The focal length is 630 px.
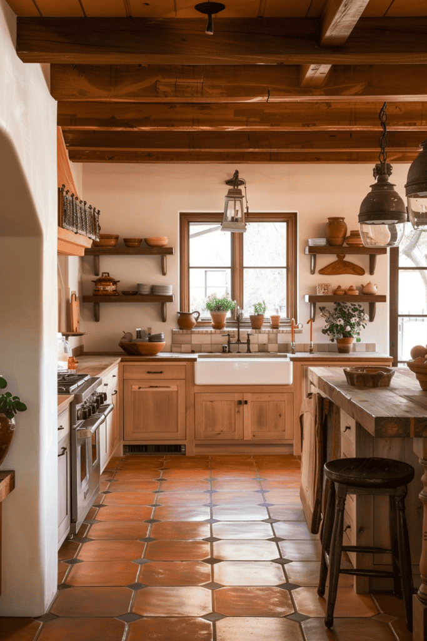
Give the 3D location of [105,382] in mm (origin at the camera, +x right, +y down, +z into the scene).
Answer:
(-901, 521, 5270)

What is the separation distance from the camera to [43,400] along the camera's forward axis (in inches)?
118

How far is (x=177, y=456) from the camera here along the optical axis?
20.1 ft

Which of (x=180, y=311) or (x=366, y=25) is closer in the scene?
(x=366, y=25)

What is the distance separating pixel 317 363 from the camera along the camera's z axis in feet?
20.2

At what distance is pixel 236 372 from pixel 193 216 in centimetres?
186

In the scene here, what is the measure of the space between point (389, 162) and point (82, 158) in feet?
9.94

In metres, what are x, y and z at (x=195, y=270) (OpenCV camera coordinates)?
(-0.19, -0.55, 6.91)

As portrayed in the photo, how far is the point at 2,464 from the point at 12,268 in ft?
3.04

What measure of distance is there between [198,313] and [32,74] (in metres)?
4.11

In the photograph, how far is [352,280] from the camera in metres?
6.76

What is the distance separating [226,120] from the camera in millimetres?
4496

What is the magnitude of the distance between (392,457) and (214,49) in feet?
6.94

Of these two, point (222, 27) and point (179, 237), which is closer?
point (222, 27)

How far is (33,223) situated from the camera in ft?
9.51

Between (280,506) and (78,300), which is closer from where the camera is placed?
(280,506)

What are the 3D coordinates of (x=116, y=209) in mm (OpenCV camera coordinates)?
(-1033, -1183, 6703)

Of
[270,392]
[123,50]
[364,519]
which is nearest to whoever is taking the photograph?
[123,50]

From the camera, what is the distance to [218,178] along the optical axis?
22.1 feet

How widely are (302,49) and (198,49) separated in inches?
17.3

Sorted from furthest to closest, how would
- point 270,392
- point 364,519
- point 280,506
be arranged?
point 270,392, point 280,506, point 364,519

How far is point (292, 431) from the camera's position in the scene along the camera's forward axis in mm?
6094

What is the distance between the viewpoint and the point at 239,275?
684 cm
